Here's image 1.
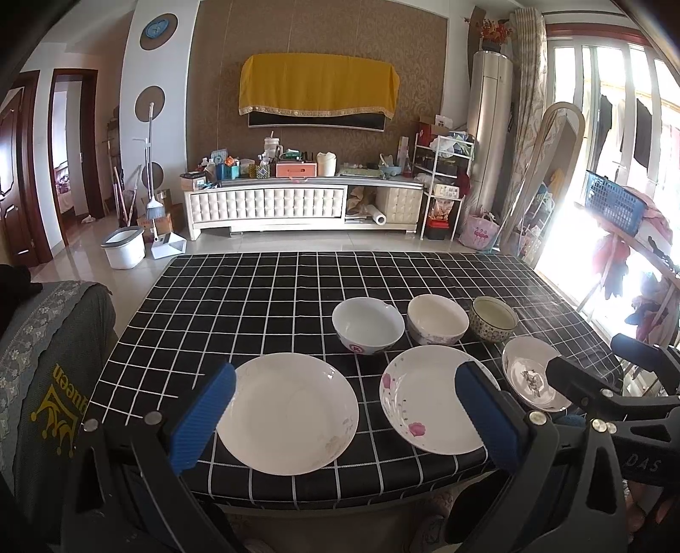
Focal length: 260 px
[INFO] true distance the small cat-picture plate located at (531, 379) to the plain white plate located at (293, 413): 40.9 centimeters
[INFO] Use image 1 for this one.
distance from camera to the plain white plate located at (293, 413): 30.0 centimeters
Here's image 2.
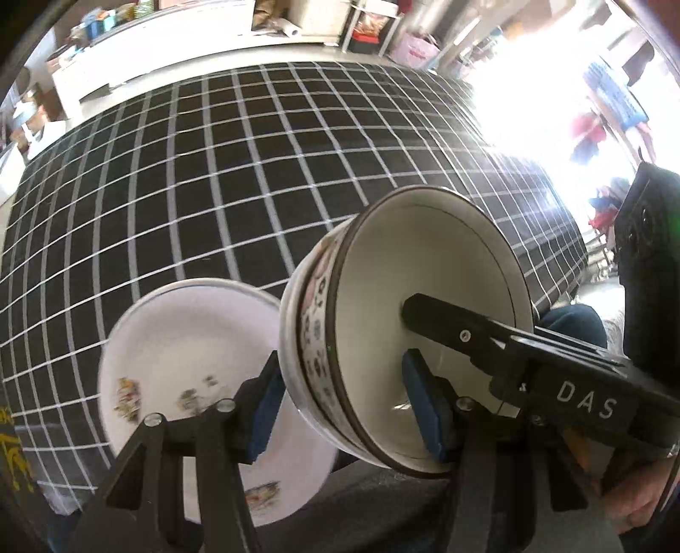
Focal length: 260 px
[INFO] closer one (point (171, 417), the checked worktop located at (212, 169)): point (171, 417)
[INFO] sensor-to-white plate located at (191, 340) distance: 16.2 centimeters
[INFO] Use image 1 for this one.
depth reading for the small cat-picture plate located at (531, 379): 36.2 centimeters
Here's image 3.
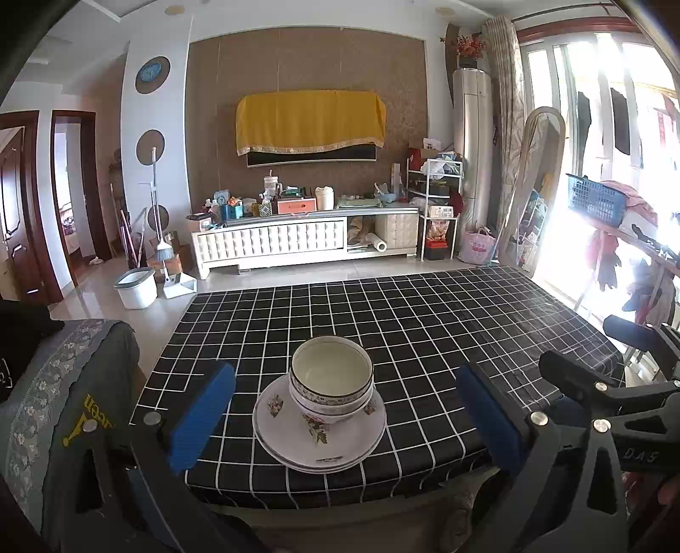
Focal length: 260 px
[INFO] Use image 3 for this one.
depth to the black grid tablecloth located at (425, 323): 59.0 centimeters
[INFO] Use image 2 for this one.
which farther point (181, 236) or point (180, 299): point (181, 236)
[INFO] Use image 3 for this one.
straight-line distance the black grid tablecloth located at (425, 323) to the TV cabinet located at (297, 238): 142.1 centimeters
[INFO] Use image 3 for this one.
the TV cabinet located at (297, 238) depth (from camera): 184.0 centimeters
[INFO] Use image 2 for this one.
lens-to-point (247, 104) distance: 26.7 centimeters
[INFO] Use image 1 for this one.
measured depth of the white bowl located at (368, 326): 44.0 centimeters
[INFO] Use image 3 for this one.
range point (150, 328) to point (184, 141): 148.9 centimeters
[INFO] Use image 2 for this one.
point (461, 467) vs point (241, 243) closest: point (461, 467)
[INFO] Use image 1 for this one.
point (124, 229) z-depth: 133.1 centimeters
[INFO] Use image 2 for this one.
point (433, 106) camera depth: 38.4 centimeters
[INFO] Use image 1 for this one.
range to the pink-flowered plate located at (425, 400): 33.7 centimeters
